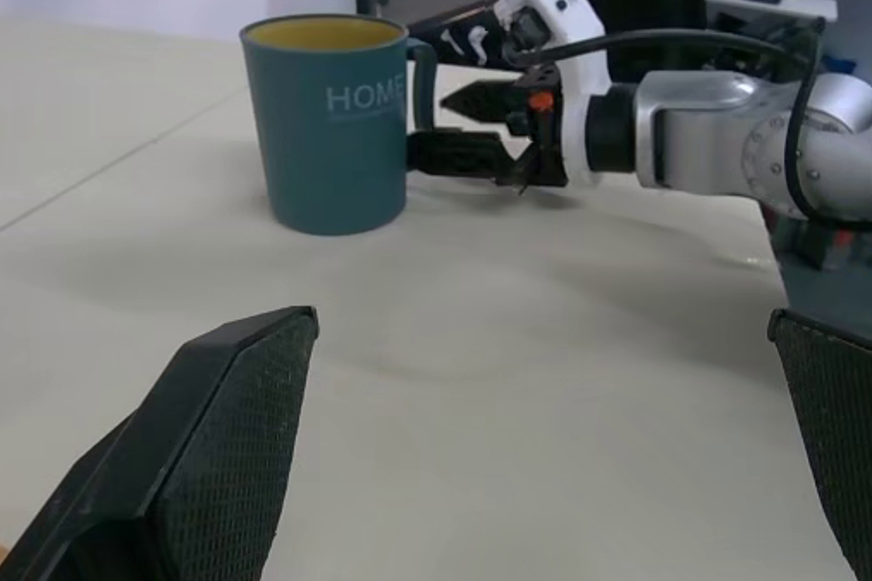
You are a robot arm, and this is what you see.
> Set the gripper width for the mug located at <332, 126>: how wide is it? Use centimeters.
7.4 cm
> distance camera the mug located at <332, 126>
Use centimeters.
33.2 cm
